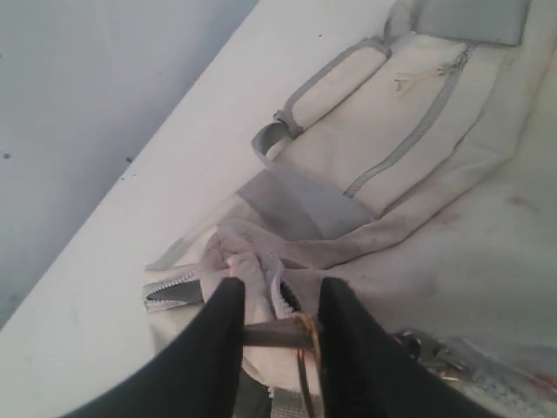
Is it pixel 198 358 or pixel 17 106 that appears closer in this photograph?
pixel 198 358

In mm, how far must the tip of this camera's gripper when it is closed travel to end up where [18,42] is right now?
375

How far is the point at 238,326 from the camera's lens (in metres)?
0.101

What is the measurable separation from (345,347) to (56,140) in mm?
433

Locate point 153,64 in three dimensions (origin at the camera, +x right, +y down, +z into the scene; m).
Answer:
(-0.145, -0.148, 0.506)

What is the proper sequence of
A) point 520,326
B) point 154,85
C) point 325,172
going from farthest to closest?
point 154,85 → point 325,172 → point 520,326

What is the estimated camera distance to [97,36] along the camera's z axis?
17.13 inches

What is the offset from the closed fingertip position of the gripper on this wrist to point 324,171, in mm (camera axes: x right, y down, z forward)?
(39, -47, 246)

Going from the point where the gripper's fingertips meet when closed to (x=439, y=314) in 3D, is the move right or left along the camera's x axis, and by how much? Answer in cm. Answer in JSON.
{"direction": "right", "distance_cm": 9.9}

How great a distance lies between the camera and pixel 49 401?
40.3cm

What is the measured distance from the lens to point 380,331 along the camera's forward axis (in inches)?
3.50

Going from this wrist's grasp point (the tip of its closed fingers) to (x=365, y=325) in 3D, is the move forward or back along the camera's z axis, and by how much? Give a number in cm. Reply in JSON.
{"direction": "back", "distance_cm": 2.9}

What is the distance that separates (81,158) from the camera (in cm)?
47.1

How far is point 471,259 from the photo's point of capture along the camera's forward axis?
279mm

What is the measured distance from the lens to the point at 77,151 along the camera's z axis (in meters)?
0.463

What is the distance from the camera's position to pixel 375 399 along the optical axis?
6.5cm

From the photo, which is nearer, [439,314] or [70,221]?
[439,314]

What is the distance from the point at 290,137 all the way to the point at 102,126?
0.219m

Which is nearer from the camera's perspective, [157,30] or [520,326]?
[520,326]

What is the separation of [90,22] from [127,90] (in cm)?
8.4

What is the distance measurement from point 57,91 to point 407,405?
0.444 meters

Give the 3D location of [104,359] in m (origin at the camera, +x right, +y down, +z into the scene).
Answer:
(-0.163, 0.160, 0.408)

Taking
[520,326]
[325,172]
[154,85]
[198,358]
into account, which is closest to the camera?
[198,358]

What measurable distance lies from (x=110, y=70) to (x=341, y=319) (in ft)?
1.459

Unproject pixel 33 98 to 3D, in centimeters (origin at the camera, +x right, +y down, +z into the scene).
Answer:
(-22.7, -8.5, 40.3)

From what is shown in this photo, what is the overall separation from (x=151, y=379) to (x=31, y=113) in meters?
0.411

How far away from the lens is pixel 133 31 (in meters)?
0.469
